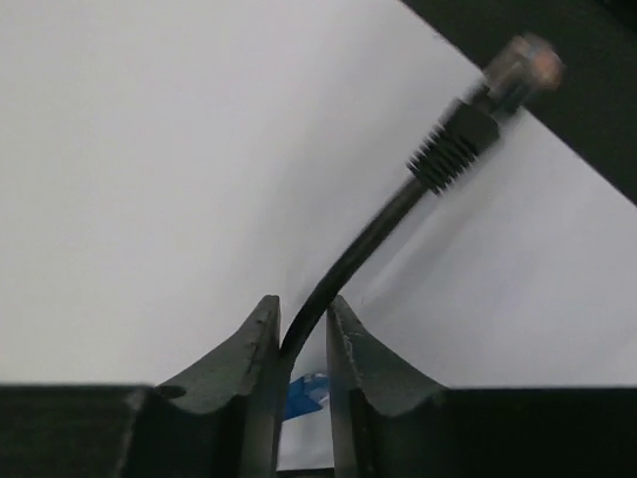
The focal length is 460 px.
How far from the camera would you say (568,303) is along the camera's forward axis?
0.14m

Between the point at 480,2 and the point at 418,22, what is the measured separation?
16 mm

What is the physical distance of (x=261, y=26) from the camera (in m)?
0.13

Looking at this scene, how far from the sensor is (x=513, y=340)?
0.497 ft

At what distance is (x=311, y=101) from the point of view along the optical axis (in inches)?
5.45

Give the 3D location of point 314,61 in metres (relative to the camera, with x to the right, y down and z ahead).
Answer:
(-0.001, -0.051, 0.133)

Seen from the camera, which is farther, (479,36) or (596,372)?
(596,372)

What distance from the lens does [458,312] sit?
0.502 feet

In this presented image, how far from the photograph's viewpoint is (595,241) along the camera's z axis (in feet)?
0.43

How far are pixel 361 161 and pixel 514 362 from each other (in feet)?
0.28

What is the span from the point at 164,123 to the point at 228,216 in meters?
0.04

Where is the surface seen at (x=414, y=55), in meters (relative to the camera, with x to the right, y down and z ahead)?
(0.026, -0.049, 0.126)

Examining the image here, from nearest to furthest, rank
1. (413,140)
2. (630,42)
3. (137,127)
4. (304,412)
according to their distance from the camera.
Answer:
(630,42) < (413,140) < (137,127) < (304,412)

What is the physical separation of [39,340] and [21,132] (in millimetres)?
105

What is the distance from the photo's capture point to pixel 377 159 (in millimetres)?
140

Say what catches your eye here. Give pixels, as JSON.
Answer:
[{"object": "black cable", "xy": [358, 246]}]

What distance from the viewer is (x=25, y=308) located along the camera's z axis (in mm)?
214
